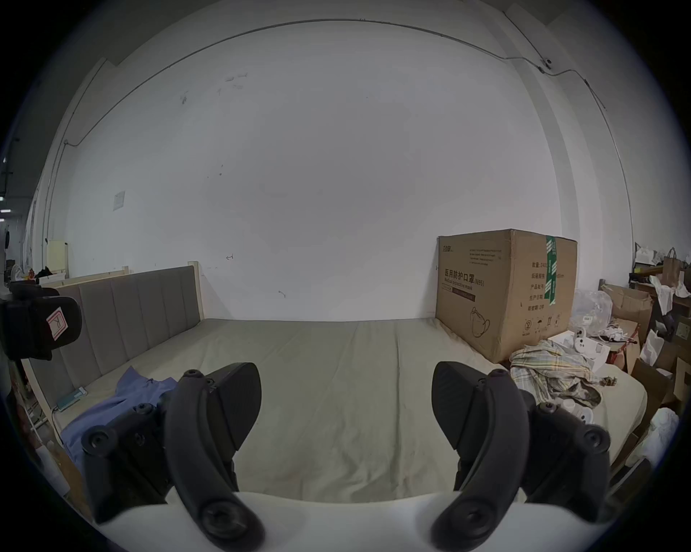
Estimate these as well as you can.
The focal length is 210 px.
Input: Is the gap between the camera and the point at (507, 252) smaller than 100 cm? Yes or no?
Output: Yes
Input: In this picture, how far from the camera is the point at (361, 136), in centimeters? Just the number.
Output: 105.1
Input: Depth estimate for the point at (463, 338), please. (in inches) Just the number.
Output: 32.9
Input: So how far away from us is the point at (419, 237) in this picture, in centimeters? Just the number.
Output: 113.6
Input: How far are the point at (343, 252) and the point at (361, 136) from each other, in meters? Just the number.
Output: 0.722
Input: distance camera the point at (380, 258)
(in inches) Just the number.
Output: 45.1
